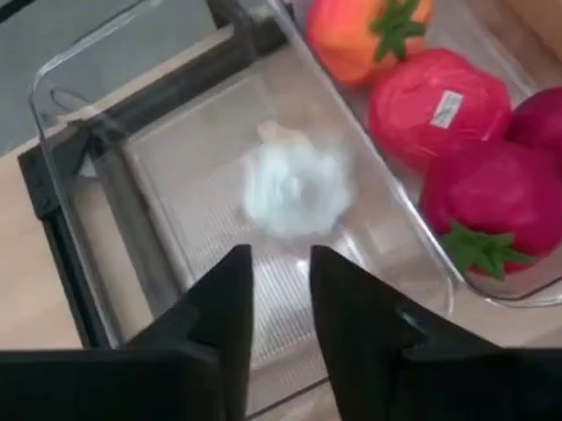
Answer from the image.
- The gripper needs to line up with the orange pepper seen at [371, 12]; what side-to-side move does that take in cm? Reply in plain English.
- Just about 6.8 cm to the right.
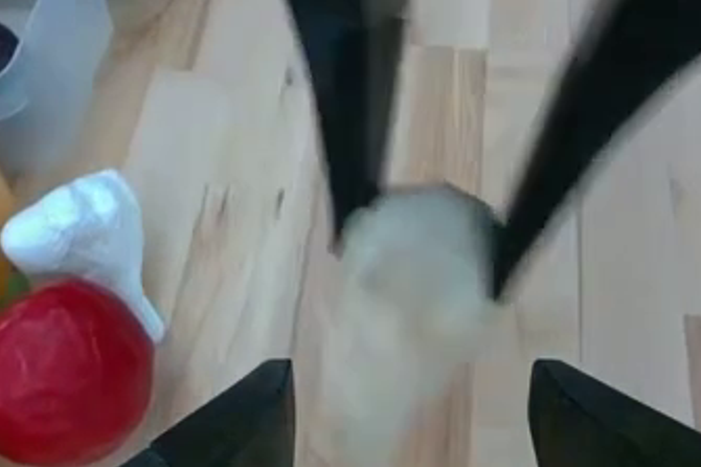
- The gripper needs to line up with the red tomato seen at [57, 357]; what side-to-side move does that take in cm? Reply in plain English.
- Just about 10.8 cm to the left.
